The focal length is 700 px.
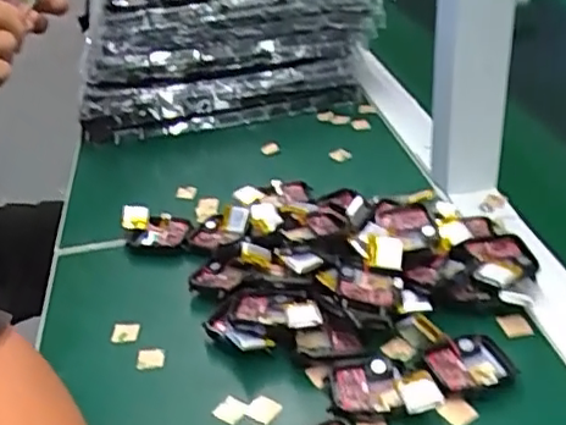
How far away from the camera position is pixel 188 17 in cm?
66.5

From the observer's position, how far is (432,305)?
0.42 m

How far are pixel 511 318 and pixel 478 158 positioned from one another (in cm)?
55.4

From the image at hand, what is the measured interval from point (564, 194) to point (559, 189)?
0.42 inches

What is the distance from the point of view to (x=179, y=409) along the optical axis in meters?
0.38

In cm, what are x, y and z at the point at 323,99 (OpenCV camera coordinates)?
(4.1, -11.3, 70.7)

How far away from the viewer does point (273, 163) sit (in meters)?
0.67

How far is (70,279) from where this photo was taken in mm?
510

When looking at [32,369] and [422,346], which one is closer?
[32,369]

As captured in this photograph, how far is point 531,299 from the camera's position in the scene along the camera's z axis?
0.41 m

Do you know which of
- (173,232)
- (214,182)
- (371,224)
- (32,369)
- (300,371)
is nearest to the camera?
(32,369)

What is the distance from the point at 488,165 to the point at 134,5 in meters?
0.53

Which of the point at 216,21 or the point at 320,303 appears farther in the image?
the point at 216,21

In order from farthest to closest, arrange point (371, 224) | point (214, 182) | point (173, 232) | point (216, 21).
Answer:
1. point (216, 21)
2. point (214, 182)
3. point (173, 232)
4. point (371, 224)

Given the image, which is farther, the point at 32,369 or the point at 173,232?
the point at 173,232

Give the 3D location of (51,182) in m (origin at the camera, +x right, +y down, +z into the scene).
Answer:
(-0.267, -0.035, 0.805)

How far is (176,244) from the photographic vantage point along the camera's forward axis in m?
0.51

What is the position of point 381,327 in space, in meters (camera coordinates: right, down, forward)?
(0.056, 0.066, 0.406)

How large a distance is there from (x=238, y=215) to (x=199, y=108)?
210mm

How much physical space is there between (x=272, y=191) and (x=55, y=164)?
1.101 feet

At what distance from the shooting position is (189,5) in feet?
2.23

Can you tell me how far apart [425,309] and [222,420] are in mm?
134

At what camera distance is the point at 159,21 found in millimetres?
659
